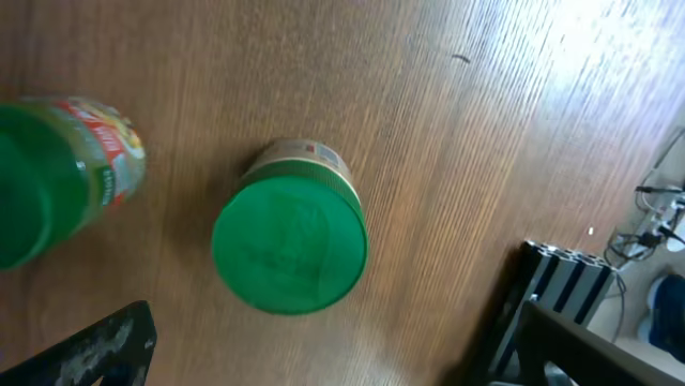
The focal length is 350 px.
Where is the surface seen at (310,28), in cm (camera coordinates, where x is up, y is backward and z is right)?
(9.2, -19.5, -1.6)

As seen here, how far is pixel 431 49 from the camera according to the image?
0.662 feet

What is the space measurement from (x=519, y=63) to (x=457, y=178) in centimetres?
7.8

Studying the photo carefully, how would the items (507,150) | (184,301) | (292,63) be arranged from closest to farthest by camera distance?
(292,63), (507,150), (184,301)

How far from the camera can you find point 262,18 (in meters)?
0.192

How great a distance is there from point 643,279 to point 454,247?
1.315m

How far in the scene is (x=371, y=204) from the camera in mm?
231

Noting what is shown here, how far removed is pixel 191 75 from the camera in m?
0.199

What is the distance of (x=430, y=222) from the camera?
0.779 ft

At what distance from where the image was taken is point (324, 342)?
0.869 feet

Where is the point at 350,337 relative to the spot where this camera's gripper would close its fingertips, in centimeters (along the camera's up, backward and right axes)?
(-7.6, -17.0, 0.9)

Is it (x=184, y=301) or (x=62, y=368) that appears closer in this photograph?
(x=62, y=368)

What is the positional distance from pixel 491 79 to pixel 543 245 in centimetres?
12.4

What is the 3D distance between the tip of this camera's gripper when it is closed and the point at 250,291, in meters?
0.068

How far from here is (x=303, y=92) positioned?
0.674 ft

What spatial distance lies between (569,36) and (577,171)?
0.086 m

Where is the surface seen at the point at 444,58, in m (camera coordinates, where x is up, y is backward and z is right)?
(0.078, -0.204, 0.062)

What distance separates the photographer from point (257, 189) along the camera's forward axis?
13.8 centimetres

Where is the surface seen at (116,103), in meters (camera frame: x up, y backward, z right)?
(0.051, -0.201, -0.130)

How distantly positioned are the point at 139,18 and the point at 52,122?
0.251 feet

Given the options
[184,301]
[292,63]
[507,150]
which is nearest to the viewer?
[292,63]

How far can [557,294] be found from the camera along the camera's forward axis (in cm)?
24.0

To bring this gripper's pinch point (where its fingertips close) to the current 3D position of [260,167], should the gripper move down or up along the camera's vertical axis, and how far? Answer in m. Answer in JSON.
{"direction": "up", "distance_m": 0.046}

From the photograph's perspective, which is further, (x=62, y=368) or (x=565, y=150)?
(x=565, y=150)

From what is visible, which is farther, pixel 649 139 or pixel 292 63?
pixel 649 139

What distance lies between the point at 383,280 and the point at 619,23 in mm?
216

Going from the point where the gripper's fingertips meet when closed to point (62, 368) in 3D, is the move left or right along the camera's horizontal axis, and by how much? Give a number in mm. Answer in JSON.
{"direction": "left", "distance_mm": 49}
